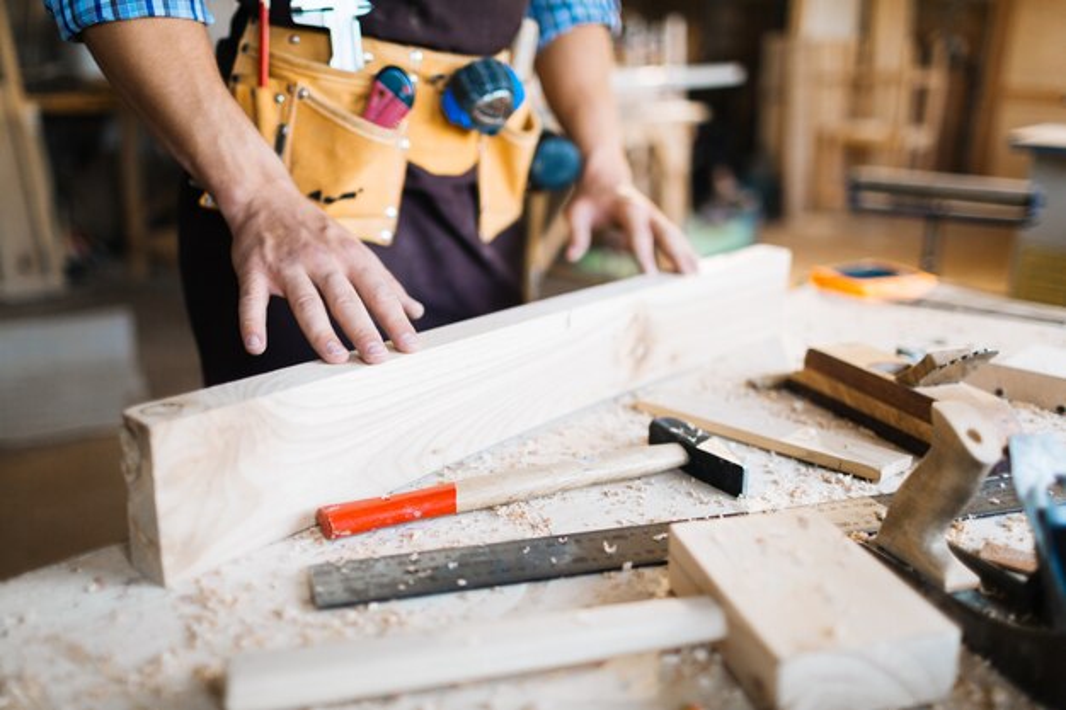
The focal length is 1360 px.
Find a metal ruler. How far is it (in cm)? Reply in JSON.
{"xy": [571, 555], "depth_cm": 101.5}
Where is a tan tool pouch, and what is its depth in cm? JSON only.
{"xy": [366, 147], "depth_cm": 132.8}
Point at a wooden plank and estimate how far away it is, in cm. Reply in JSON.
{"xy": [416, 406], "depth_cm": 113.0}
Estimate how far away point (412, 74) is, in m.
1.37
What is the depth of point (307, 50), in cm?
132.0
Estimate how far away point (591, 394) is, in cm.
130.4
